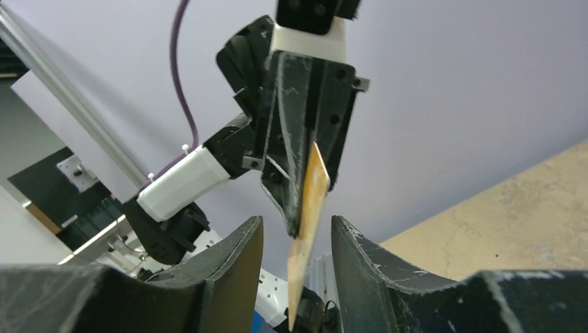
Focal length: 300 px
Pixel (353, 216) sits 78.2 centimeters from the camera.
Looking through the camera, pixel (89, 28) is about 64.1 centimeters away.
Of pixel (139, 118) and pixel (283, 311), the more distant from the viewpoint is pixel (139, 118).
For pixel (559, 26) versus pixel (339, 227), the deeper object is pixel (559, 26).
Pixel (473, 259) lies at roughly 55.7 centimeters from the camera.
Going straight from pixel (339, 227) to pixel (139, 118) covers 72.8 centimeters.
